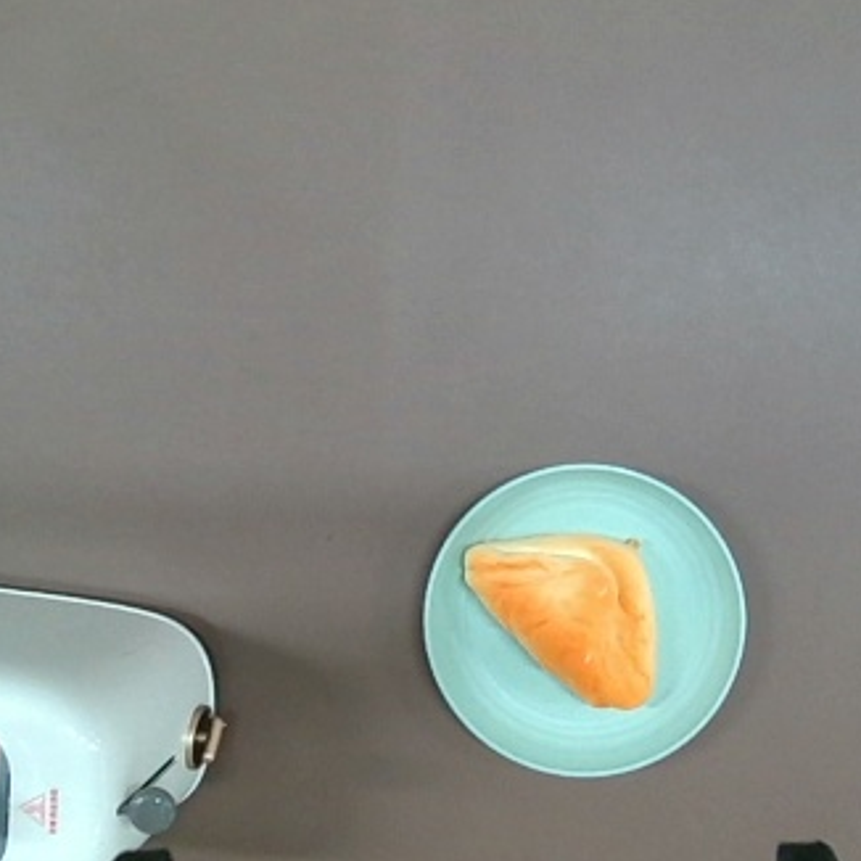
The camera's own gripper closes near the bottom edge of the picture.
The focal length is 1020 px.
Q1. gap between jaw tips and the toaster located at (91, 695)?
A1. 434 millimeters

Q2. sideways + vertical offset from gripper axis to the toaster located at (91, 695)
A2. left by 228 millimeters, down by 100 millimeters

